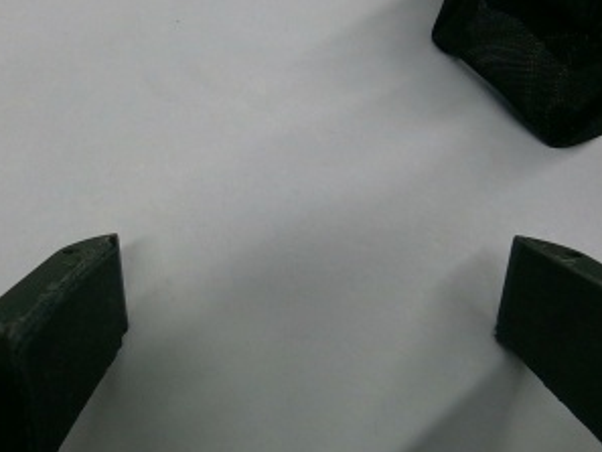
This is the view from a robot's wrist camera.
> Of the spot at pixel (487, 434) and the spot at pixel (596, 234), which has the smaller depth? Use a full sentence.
The spot at pixel (487, 434) and the spot at pixel (596, 234) differ in depth, and the closer of them is the spot at pixel (487, 434).
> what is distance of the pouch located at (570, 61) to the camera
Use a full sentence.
Measured from the camera, the pouch located at (570, 61) is 0.114m away.
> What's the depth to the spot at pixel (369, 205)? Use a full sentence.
From the lens, the spot at pixel (369, 205) is about 0.118m away.
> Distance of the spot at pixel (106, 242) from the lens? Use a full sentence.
The z-distance from the camera to the spot at pixel (106, 242) is 0.082m.
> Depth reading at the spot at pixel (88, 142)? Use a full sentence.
The spot at pixel (88, 142) has a depth from the camera of 0.124m.
